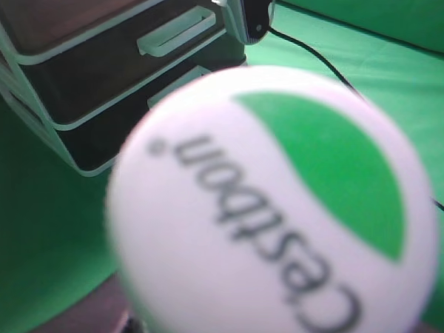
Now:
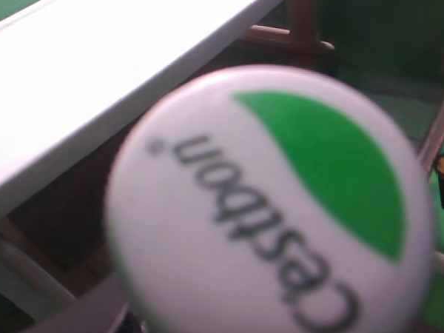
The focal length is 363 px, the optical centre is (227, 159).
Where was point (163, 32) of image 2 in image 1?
out of view
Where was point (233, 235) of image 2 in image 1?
moved
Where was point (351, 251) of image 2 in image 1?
moved
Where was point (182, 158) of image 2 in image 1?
moved
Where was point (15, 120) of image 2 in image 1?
out of view
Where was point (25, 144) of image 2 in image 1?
out of view
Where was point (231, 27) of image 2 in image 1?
out of view
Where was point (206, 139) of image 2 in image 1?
moved
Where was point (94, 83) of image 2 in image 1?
out of view
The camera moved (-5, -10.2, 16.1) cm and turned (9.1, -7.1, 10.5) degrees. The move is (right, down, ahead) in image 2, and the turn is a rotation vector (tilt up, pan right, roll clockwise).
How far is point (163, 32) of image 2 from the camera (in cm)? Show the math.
Same point in image 1: out of view, so can't triangulate
Estimated depth: about 24.6 cm
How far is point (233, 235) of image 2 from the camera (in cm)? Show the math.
Same point in image 1: it moved, so can't triangulate
Estimated depth: about 6.1 cm
